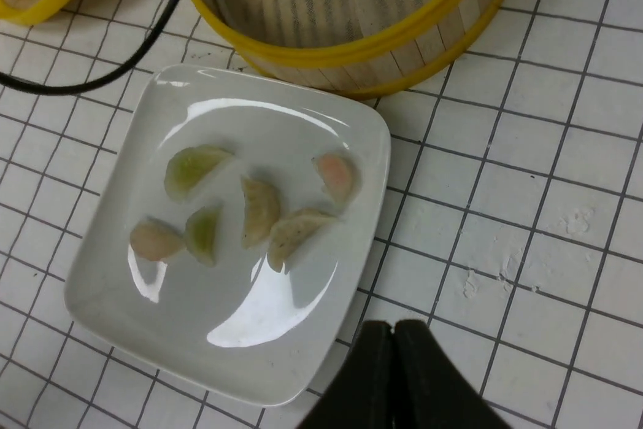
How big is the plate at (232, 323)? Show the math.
Physical size ≈ 23.8 cm
Edge pixels: (174, 374), (291, 85)
Size in the image = √((291 - 174)² + (374 - 85)²) = 312 px
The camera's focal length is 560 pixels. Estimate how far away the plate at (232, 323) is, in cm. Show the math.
Distance from the camera = focal length · physical size / size in the image = 560 · 23.8 / 312 = 42.7 cm
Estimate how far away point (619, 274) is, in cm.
35.9
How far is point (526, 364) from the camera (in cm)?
36.3
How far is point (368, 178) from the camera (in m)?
0.41
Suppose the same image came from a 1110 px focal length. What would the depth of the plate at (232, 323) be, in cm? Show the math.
Distance from the camera = focal length · physical size / size in the image = 1110 · 23.8 / 312 = 84.7 cm
